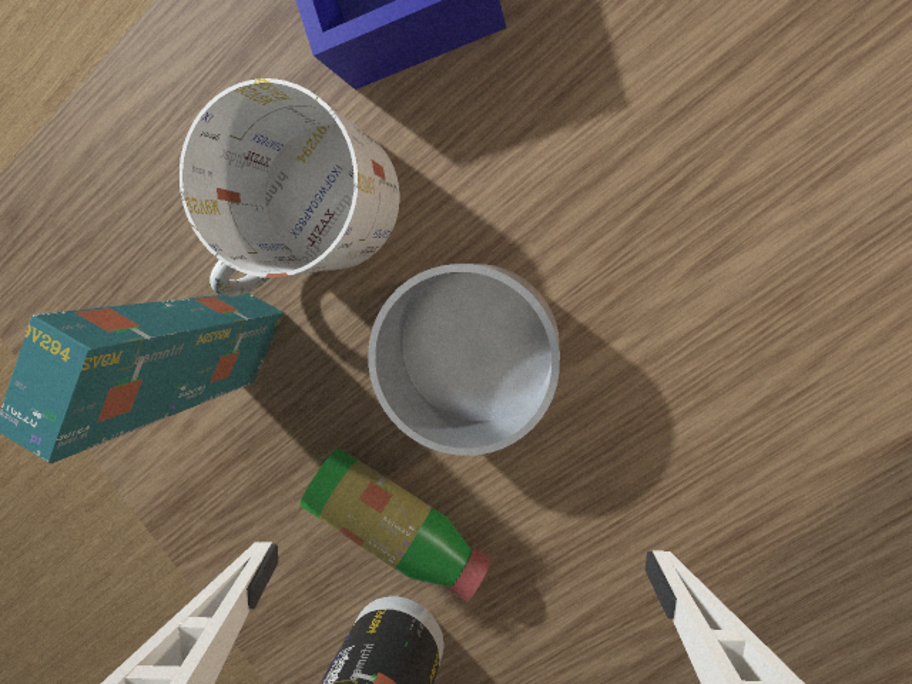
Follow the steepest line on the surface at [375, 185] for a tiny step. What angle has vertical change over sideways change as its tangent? 88°.
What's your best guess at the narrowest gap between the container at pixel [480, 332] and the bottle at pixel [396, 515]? 51 millimeters.
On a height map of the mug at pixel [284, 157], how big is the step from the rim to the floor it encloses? 80 millimeters.
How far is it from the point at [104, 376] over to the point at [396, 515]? 181 millimeters.
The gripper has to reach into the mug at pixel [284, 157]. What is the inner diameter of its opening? 94 millimeters.
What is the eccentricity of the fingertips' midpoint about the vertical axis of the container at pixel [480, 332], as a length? 35 millimeters.
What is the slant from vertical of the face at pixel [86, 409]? 0°.
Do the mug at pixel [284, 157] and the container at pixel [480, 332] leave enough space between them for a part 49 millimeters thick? No.
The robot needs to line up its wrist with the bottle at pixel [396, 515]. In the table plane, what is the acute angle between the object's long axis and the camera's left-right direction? 30°.
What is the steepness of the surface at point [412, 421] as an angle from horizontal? 89°.
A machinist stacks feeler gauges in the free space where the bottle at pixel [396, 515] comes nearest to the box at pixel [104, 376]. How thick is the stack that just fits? 77 millimeters.
